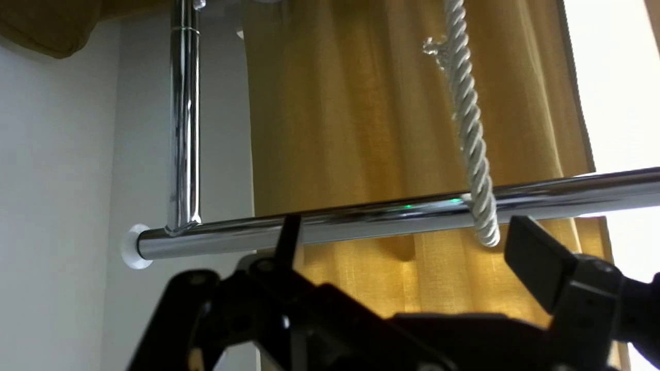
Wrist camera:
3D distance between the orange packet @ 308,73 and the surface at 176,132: Orange packet not found
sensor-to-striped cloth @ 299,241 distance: Striped cloth not found
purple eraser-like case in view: No
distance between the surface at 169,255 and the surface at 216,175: 120.3 cm
